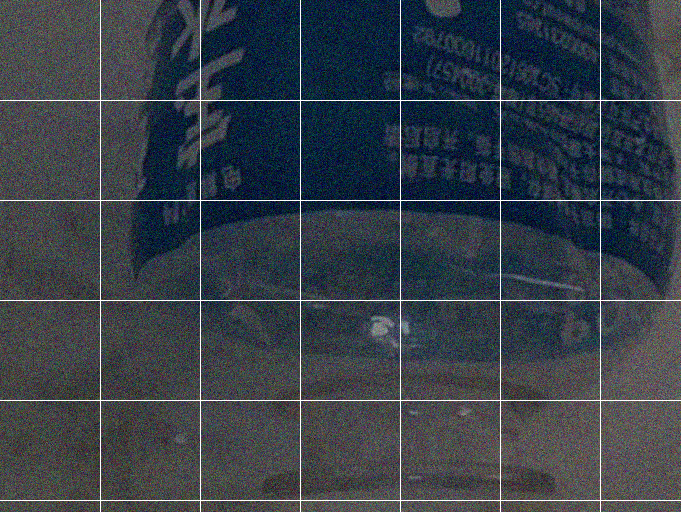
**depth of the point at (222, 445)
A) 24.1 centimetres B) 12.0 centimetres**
B)

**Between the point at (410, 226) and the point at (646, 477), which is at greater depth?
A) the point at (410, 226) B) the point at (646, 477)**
B)

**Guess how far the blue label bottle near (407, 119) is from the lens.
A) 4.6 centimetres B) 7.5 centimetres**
B)

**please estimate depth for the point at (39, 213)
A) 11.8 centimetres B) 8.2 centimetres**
A)

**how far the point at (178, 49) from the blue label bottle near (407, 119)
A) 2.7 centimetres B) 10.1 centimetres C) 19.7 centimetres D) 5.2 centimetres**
A)

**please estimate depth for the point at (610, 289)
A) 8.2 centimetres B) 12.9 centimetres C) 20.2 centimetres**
A)

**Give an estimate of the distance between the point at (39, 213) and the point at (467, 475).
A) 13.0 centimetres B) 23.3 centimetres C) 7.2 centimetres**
C)

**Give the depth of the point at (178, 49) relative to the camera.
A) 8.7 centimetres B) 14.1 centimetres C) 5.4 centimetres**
A)

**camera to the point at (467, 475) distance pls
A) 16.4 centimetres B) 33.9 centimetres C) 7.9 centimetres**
C)

